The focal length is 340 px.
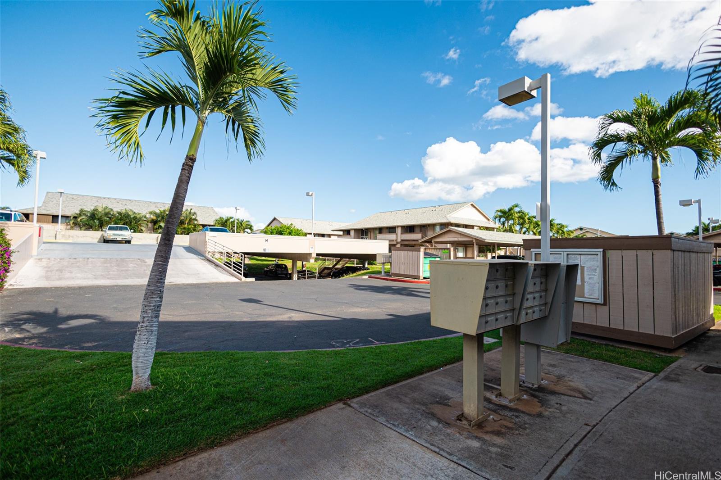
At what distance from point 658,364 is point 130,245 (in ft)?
99.1

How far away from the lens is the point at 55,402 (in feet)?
11.9

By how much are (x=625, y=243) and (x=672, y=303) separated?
134 cm

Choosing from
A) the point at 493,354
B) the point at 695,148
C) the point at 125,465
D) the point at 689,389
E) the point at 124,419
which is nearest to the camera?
the point at 125,465

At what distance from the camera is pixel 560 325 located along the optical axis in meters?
4.64

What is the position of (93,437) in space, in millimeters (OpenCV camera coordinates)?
(-2412, 1785, 3061)

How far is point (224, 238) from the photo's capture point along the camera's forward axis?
23.0 meters

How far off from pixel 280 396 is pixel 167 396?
4.15 ft

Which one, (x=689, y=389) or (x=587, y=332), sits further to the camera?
(x=587, y=332)

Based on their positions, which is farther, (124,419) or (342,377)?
(342,377)

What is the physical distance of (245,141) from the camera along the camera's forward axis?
5.43 metres

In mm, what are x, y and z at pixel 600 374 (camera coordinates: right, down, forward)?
(3708, 2086, 5234)

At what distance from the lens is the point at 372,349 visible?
641cm

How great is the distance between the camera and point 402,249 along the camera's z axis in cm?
2345

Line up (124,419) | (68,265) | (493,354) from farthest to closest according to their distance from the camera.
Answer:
(68,265), (493,354), (124,419)

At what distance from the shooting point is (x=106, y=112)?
4.30 metres

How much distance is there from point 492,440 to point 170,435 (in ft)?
10.2

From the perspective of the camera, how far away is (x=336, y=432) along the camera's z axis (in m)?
3.46

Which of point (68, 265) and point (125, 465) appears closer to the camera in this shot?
point (125, 465)

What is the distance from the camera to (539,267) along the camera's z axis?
4.45 meters

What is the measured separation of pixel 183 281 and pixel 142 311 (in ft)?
45.5

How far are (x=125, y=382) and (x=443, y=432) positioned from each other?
384 centimetres

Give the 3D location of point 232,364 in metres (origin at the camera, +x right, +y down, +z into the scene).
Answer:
(-1.95, 1.89, 5.15)
